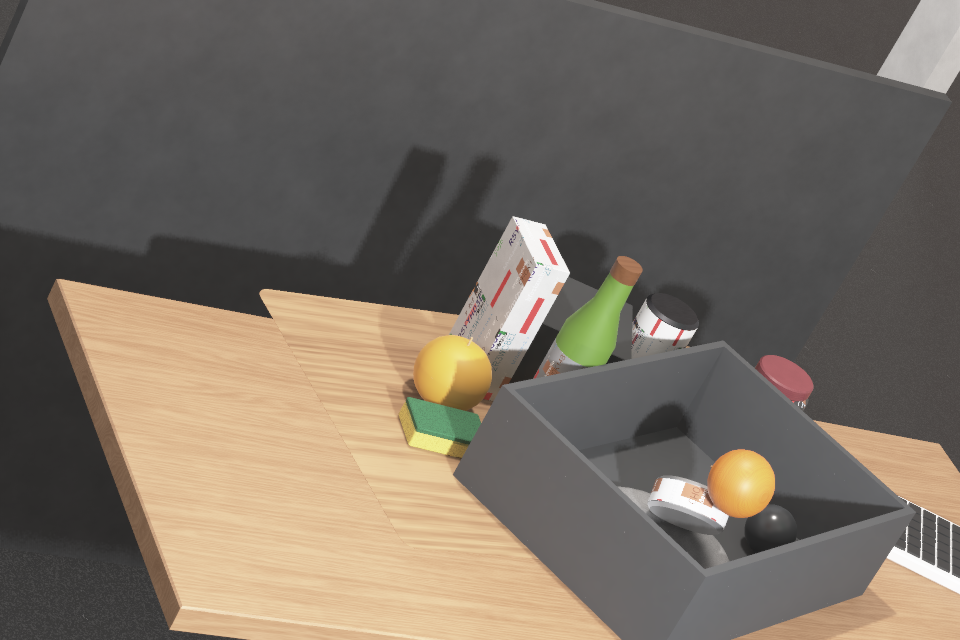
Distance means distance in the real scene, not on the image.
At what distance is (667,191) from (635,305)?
0.577 ft

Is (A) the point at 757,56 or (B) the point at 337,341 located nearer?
(B) the point at 337,341

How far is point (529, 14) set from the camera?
3.480 metres

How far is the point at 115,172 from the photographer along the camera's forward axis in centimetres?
342.3

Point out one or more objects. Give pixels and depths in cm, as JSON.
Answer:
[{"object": "box", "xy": [512, 298], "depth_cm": 320.2}, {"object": "can", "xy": [686, 505], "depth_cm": 312.0}]

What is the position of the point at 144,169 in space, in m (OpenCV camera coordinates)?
(-0.383, -0.172, 3.434)

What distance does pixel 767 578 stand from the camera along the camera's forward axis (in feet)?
9.977

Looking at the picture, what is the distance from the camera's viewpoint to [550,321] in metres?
3.278

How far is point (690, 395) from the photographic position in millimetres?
3372

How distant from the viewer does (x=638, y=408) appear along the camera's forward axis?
329.7 centimetres

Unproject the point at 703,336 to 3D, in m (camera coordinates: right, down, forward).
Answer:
(0.289, 0.021, 3.891)

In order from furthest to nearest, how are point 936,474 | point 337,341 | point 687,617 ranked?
1. point 936,474
2. point 337,341
3. point 687,617

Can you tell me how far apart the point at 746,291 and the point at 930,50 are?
249.2cm

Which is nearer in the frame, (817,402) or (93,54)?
(93,54)

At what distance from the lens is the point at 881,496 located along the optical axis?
3242 millimetres

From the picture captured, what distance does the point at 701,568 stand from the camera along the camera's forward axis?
2.928 metres

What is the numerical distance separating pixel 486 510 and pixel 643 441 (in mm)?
321

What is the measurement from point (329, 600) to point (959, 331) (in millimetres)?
2932
